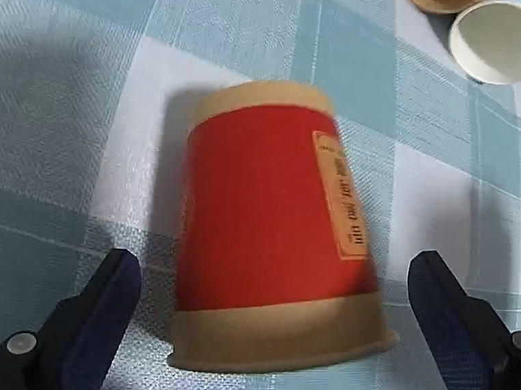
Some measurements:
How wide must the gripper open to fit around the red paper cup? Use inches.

2

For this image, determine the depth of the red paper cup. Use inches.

4

